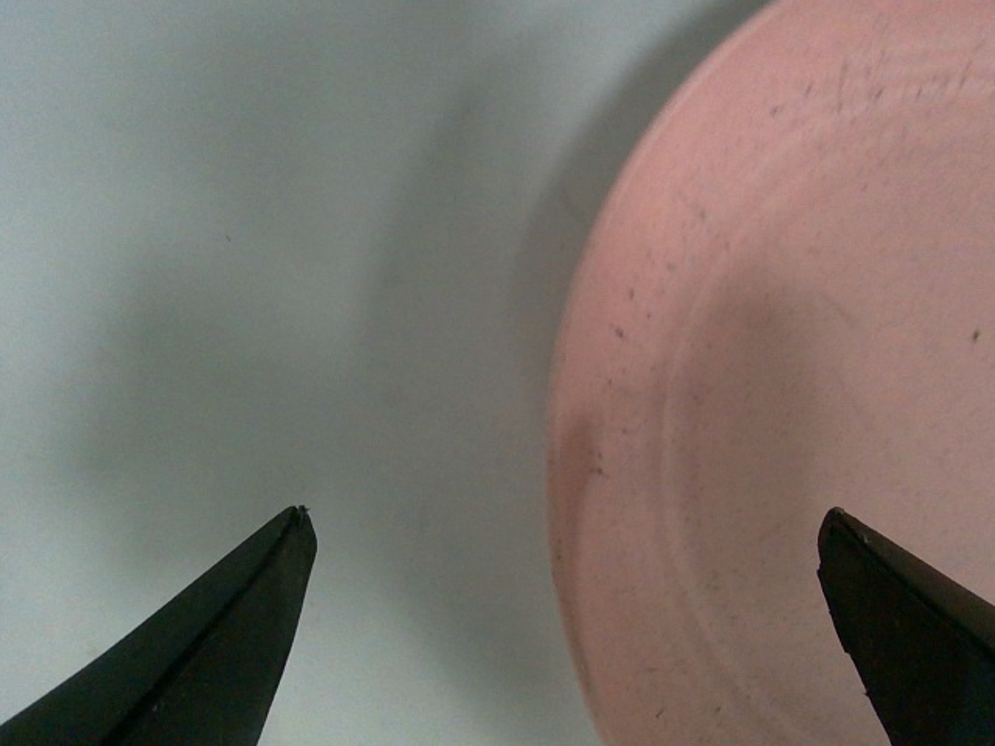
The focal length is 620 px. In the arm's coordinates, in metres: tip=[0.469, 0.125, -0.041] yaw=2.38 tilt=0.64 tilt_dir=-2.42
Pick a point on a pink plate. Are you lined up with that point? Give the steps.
Pink plate: at (775, 353)
Where the gripper would land if it went straight down: (534, 502)
Error right in the picture: about 0.057 m
Error up in the picture: about 0.034 m
Picture right, in the arm's axes = (cos(yaw), sin(yaw)) = (cos(2.38), sin(2.38)) = (-0.724, 0.690)
Picture up, in the arm's axes = (-sin(yaw), cos(yaw)) = (-0.690, -0.724)
Move = error right * picture right + error up * picture up = 0.057 * (-0.724, 0.690) + 0.034 * (-0.690, -0.724) = (-0.065, 0.015) m
New position = tip + move = (0.469, 0.125) + (-0.065, 0.015) = (0.404, 0.140) m
Length of the move = sqrt((-0.065)^2 + 0.015^2) = 0.067 m
Lined up (within 0.02 m)? 0.067 >= 0.02, so no
